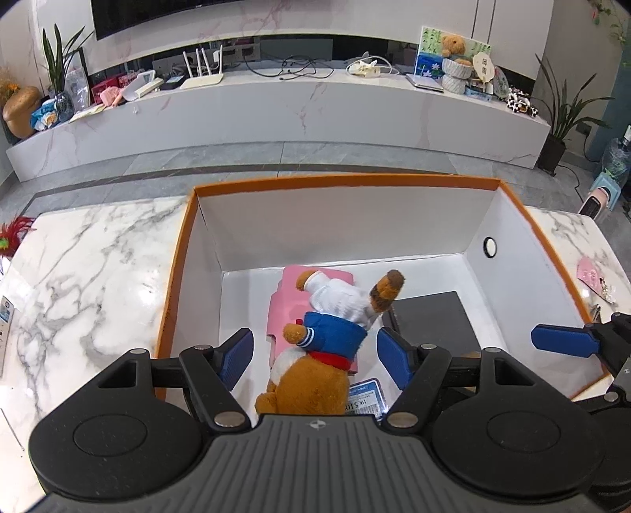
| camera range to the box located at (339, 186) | 8.7 in |
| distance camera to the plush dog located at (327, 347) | 6.7 in |
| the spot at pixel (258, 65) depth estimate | 43.6 in |
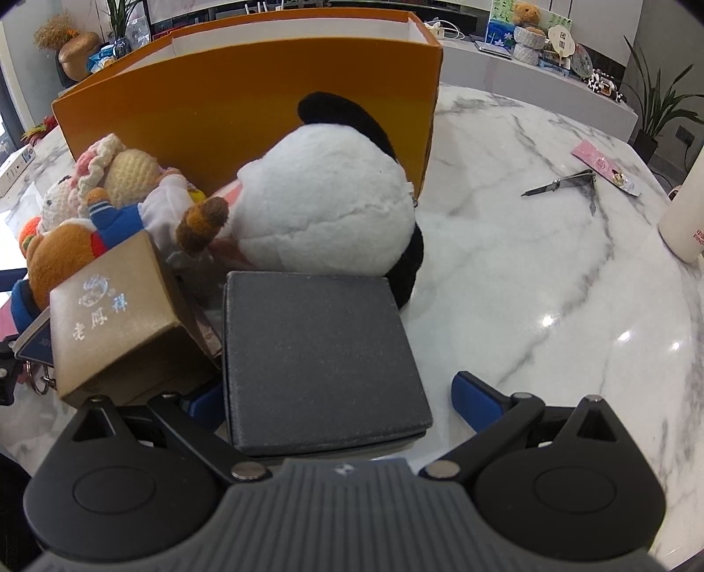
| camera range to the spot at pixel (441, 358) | 5.8 in |
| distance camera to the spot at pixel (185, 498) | 1.8 in |
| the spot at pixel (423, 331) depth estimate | 6.0 in |
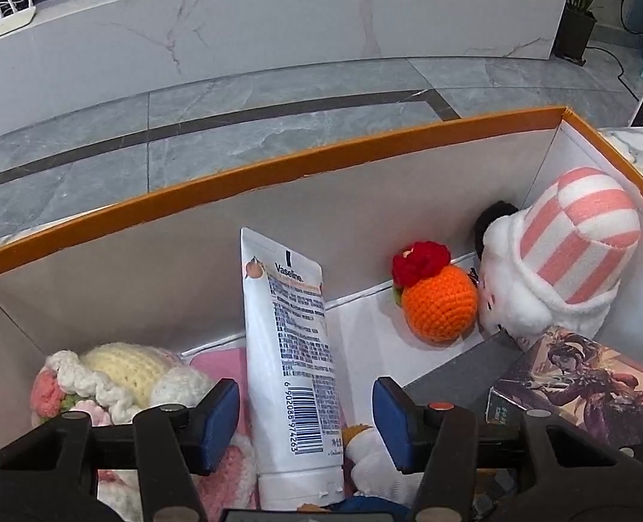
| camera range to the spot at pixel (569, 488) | 2.4 in |
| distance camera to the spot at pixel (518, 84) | 50.6 in |
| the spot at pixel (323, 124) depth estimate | 41.0 in |
